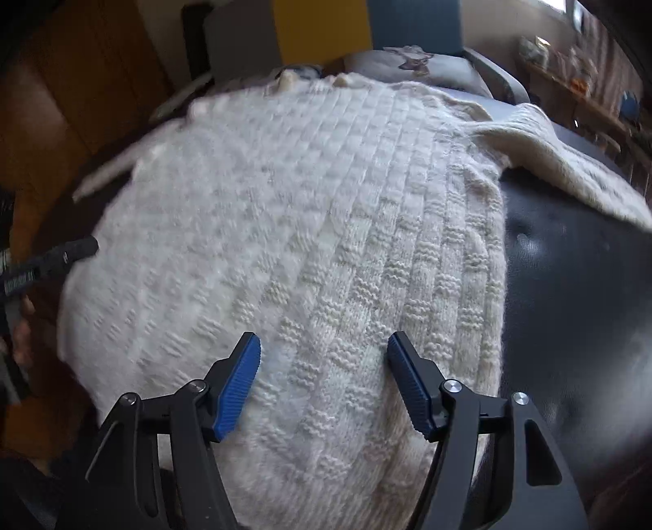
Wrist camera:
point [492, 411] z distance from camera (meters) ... 0.061
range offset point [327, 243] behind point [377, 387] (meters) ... 0.046
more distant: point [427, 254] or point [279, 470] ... point [427, 254]
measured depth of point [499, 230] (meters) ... 0.138
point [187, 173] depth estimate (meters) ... 0.231
